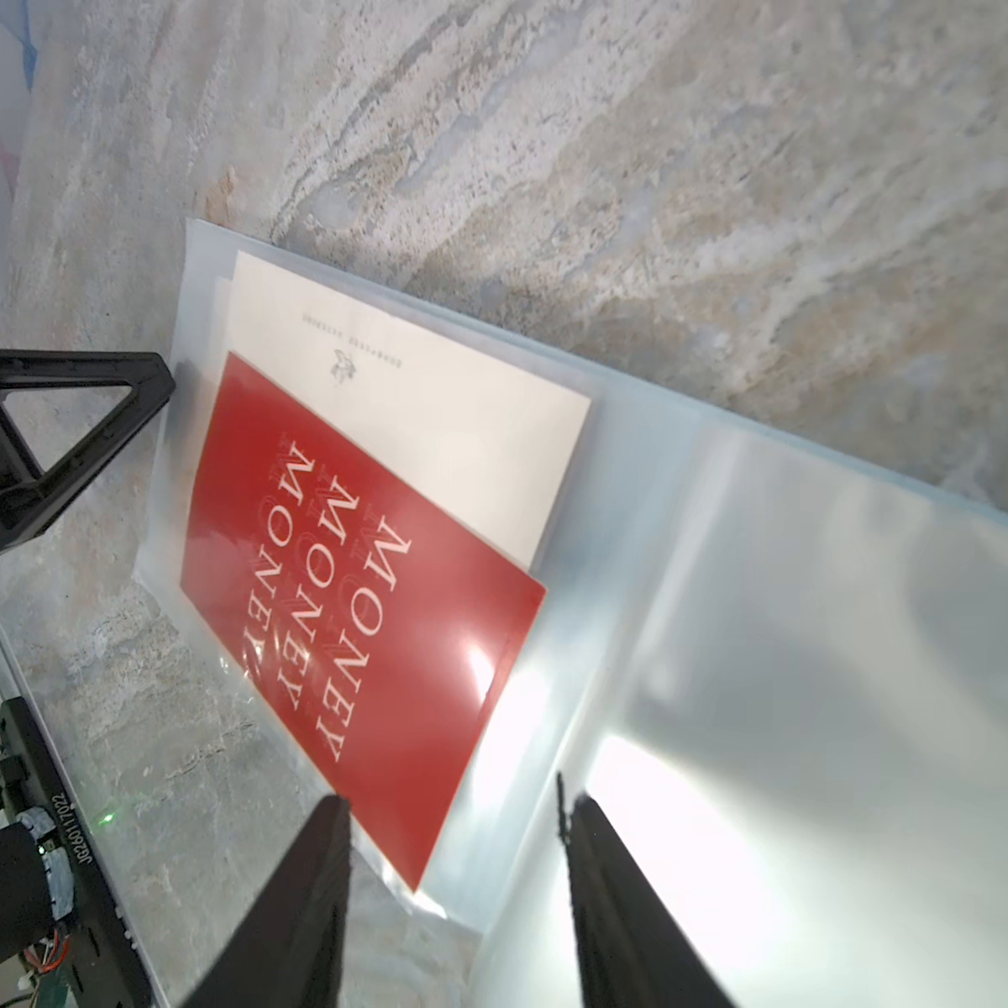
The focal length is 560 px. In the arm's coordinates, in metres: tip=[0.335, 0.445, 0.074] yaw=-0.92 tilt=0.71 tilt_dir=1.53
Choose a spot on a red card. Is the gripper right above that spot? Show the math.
Red card: at (372, 614)
Spot straight below the gripper: (576, 731)
Error right in the image ~ -0.058 m
Error up in the image ~ 0.019 m
Image right, in the arm's axes = (cos(yaw), sin(yaw)) = (cos(-0.92), sin(-0.92)) = (0.606, -0.796)
Image up, in the arm's axes = (-sin(yaw), cos(yaw)) = (0.796, 0.606)
Move = error right * image right + error up * image up = -0.058 * (0.606, -0.796) + 0.019 * (0.796, 0.606) = (-0.020, 0.058) m
Target = tip + move = (0.335, 0.445) + (-0.020, 0.058) = (0.315, 0.503) m
Distance to move = sqrt((-0.020)**2 + 0.058**2) = 0.061 m
Lined up (within 0.02 m)? 0.061 >= 0.02, so no
